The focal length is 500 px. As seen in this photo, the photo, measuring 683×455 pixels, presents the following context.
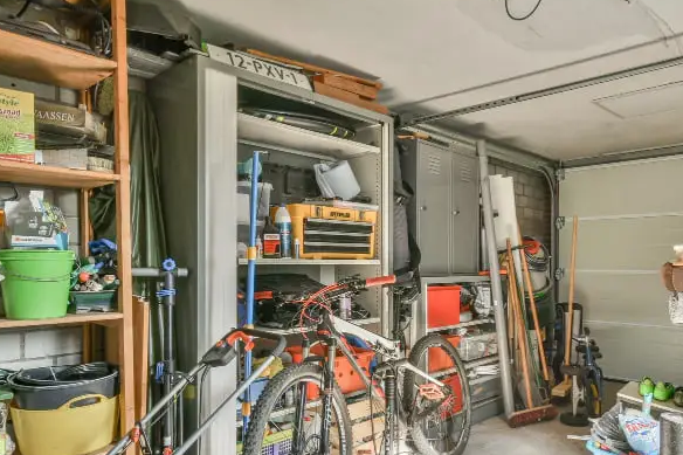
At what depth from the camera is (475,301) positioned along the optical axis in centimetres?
381

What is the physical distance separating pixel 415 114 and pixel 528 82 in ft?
3.00

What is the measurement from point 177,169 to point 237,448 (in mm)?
1308

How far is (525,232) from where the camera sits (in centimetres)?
497

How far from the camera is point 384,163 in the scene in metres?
3.07

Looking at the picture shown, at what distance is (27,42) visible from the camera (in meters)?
1.74

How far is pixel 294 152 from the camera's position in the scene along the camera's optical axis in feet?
10.3

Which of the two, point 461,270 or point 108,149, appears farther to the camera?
point 461,270

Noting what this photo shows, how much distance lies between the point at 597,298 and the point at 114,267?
442cm

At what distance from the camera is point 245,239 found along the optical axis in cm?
244

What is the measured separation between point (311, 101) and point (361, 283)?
0.98 meters

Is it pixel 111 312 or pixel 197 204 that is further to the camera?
pixel 197 204

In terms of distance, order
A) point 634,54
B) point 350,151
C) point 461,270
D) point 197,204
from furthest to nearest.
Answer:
point 461,270 > point 350,151 > point 634,54 > point 197,204

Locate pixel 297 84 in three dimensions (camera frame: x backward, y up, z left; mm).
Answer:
(-2633, 705, 209)

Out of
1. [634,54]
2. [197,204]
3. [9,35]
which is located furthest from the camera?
[634,54]

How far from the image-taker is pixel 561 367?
3879 millimetres

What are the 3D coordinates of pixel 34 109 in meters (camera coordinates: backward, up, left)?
(-1.79, 0.38, 1.02)

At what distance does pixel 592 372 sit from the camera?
3629 mm

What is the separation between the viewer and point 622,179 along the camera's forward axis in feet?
15.4

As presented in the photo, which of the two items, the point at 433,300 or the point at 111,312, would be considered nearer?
the point at 111,312

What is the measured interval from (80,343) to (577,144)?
4.14 m

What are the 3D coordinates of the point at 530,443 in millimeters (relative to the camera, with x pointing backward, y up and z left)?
(-3153, -1452, -1273)

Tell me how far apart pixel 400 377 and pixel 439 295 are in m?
0.80
